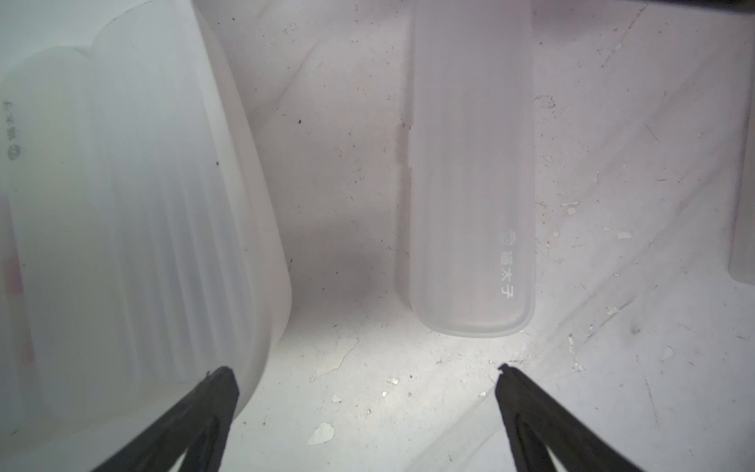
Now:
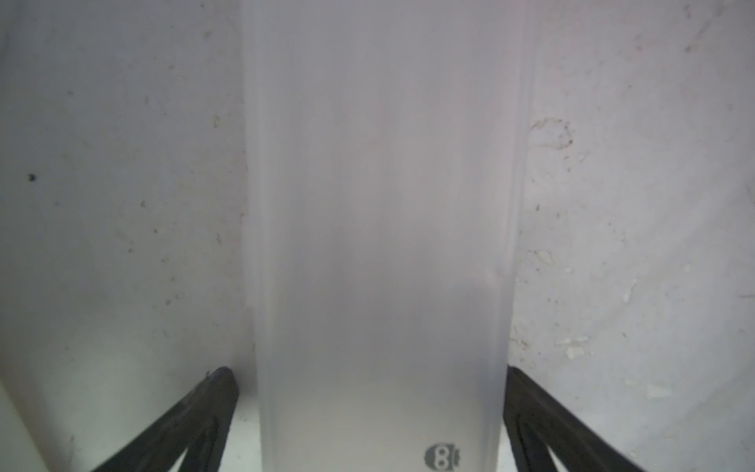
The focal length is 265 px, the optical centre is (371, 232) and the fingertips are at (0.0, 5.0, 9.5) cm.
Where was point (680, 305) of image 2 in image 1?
[625, 184]
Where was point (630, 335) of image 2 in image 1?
[601, 201]
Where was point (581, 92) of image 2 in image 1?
[556, 84]
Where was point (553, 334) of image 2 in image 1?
[559, 200]
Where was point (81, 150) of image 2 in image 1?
[325, 109]
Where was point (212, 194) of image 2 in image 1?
[383, 129]
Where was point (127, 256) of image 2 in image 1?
[338, 159]
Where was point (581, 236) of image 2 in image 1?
[566, 148]
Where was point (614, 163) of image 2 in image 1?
[576, 114]
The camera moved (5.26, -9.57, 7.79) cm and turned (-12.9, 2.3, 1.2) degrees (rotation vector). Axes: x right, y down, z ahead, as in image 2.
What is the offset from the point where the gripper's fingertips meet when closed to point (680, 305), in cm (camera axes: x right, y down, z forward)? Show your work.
Match in image 1: (625, 184)
Lens distortion: small
Without the rotation = (625, 184) rotated by (12.9, -2.3, -1.2) degrees = (620, 116)
Disparity in y = 116 - 305 = -189 px
Pixels from centre = 116 - 232 = -116 px
Depth = (focal length * move down - pixels from centre * move ahead) / disparity = (265 * (-9.57) - (-116) * 7.79) / (-189) = (-2536.05 - (-903.64)) / (-189) = -1632.41 / (-189) = 8.6 cm
Right of the camera ≈ 10.1 cm
Down from the camera ≈ 2.2 cm
Offset = (right, down, depth) - fingertips = (10.1, 2.2, 8.6) - (0.0, 5.0, 9.5) = (10.1, -2.8, -0.9) cm
Would the fingertips close on that exact spot? no
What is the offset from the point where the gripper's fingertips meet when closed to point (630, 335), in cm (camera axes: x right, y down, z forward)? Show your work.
Match in image 1: (601, 201)
Lens distortion: small
Without the rotation = (601, 201) rotated by (12.9, -2.3, -1.2) degrees = (593, 135)
Disparity in y = 135 - 335 = -200 px
Pixels from centre = 135 - 232 = -97 px
Depth = (focal length * move down - pixels from centre * move ahead) / disparity = (265 * (-9.57) - (-97) * 7.79) / (-200) = (-2536.05 - (-755.63)) / (-200) = -1780.42 / (-200) = 8.9 cm
Right of the camera ≈ 8.8 cm
Down from the camera ≈ 3.3 cm
Offset = (right, down, depth) - fingertips = (8.8, 3.3, 8.9) - (0.0, 5.0, 9.5) = (8.8, -1.7, -0.6) cm
Would the fingertips close on that exact spot? no
